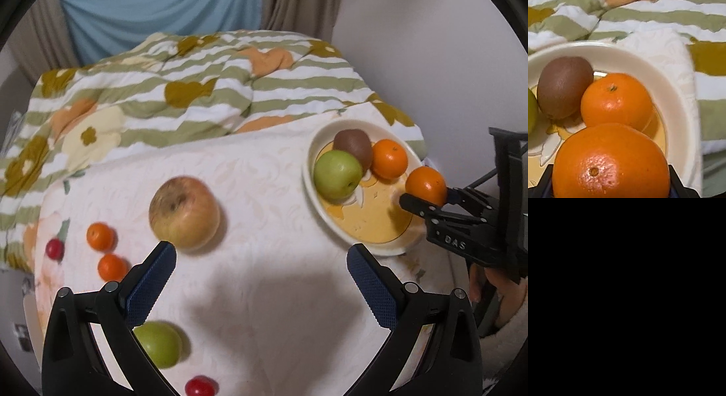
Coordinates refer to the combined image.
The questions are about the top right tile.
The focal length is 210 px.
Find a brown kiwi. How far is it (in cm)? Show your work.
Location: (564, 86)
Opposite edges: (548, 118), (575, 56)
Size in pixels = sqrt((575 - 548)^2 + (118 - 56)^2) = 68 px
Physical size: about 6.1 cm
Depth = focal length * physical size / size in pixels = 210 * 6.1 / 68 = 18.8 cm
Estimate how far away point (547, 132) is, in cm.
19.3
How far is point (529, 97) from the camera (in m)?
0.166
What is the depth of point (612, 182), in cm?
8.2
